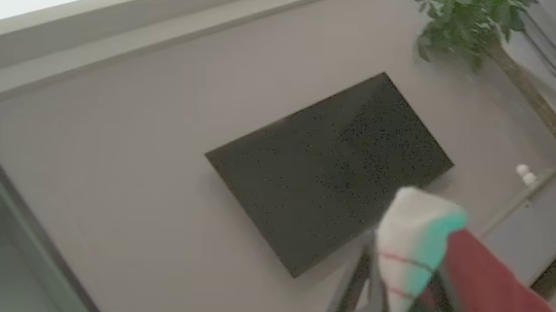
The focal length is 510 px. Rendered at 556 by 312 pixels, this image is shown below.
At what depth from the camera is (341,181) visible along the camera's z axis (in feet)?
8.627

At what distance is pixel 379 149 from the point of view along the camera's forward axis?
109.54 inches

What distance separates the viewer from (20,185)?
234.8cm

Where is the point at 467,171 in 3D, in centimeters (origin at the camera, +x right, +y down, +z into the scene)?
(113.7, 8.5, 293.7)

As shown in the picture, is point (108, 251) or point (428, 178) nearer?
point (108, 251)

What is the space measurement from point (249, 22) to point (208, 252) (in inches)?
54.58

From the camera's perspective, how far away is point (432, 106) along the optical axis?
122.74 inches

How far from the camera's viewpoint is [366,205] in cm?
259.2

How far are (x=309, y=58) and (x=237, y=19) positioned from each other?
44.3 cm

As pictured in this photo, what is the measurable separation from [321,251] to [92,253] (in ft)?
3.172

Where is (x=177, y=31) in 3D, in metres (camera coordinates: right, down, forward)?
(-0.497, -0.640, 2.882)

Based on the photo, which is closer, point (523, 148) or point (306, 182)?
point (306, 182)

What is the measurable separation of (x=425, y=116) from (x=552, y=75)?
1.377 m

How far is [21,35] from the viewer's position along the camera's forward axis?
97.19 inches

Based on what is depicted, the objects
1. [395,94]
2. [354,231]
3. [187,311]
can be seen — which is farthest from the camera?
[395,94]

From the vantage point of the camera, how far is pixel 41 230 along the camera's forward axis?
2.265m

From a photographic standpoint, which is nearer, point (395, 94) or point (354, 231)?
point (354, 231)

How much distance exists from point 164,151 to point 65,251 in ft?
2.003

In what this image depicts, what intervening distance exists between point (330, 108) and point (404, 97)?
19.76 inches

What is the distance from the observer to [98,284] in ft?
7.284

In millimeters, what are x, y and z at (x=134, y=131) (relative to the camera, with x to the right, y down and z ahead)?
(-648, -107, 2586)

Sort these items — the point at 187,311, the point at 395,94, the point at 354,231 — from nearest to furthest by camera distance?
the point at 187,311
the point at 354,231
the point at 395,94

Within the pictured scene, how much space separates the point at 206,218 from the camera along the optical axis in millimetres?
2447
